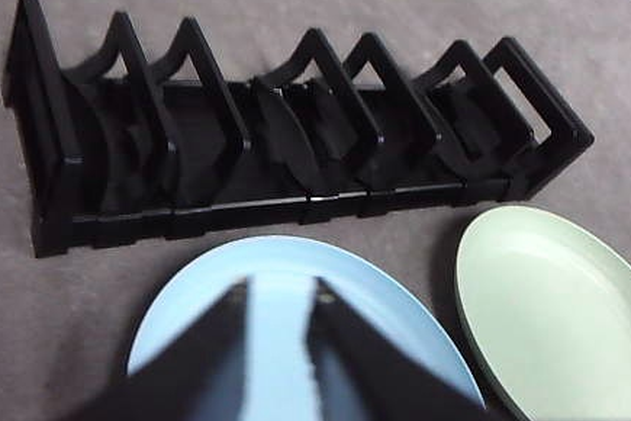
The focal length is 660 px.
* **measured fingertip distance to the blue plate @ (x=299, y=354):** 24.8 cm
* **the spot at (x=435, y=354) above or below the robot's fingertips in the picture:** below
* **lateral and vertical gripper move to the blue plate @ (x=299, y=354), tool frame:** right 1.0 cm, then down 15.6 cm
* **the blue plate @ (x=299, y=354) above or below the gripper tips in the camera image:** below
